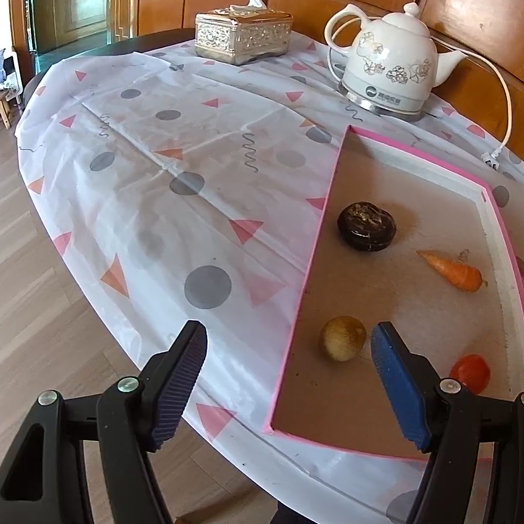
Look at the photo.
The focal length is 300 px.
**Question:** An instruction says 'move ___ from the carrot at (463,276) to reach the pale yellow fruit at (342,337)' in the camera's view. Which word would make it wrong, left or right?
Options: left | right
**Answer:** right

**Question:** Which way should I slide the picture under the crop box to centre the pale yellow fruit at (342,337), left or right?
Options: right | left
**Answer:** left

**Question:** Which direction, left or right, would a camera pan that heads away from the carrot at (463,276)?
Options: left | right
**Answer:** left

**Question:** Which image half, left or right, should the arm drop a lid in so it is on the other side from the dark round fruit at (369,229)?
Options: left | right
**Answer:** left

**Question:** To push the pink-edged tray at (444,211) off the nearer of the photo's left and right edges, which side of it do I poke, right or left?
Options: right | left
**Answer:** left

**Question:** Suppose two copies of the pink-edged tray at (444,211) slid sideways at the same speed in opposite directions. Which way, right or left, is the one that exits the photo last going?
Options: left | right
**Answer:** left

